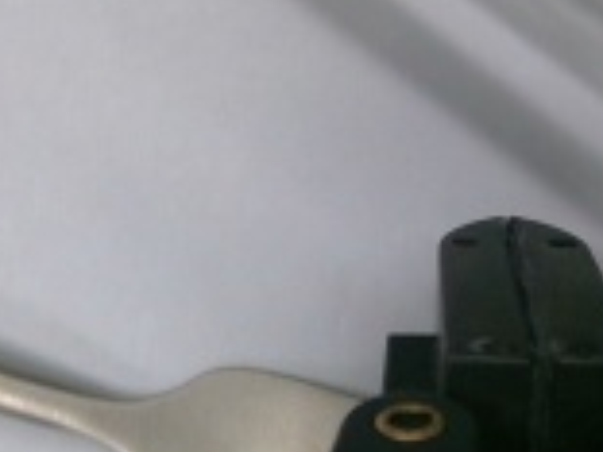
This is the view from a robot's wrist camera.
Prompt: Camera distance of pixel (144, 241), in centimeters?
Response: ~11.8 cm

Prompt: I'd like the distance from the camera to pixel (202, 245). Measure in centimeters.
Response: ~11.7 cm

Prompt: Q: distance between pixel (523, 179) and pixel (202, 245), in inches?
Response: ~1.8 in

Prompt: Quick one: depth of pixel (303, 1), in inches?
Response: ~4.9 in

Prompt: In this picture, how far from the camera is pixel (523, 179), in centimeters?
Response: ~11.7 cm

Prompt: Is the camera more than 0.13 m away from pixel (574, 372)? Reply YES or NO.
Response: NO

